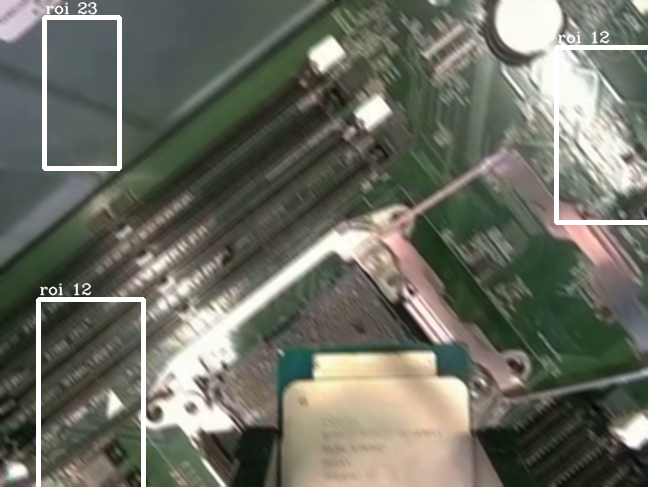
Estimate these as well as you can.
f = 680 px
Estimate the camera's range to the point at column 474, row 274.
The scene depth at the point at column 474, row 274 is 8.0 in.
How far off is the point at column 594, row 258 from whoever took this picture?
The picture puts the point at column 594, row 258 at a depth of 8.0 in.
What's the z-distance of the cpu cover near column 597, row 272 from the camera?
The cpu cover near column 597, row 272 has a depth from the camera of 8.0 in.
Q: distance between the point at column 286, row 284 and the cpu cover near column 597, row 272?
As the crow flies, the point at column 286, row 284 to the cpu cover near column 597, row 272 is 3.7 in.
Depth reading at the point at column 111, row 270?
The point at column 111, row 270 appears at a camera distance of 8.0 in.
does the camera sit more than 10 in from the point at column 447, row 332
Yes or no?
No.
